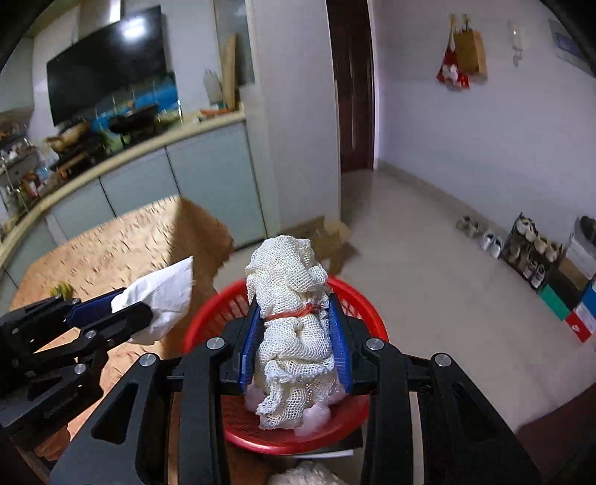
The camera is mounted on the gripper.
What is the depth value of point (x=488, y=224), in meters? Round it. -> About 1.26 meters
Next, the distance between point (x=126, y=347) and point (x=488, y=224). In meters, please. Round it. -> About 1.96 meters
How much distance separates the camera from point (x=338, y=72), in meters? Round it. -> About 1.50 meters
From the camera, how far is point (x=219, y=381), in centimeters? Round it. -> About 6 centimeters
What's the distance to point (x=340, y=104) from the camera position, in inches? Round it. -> About 67 inches
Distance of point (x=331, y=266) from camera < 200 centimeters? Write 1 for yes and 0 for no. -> 1
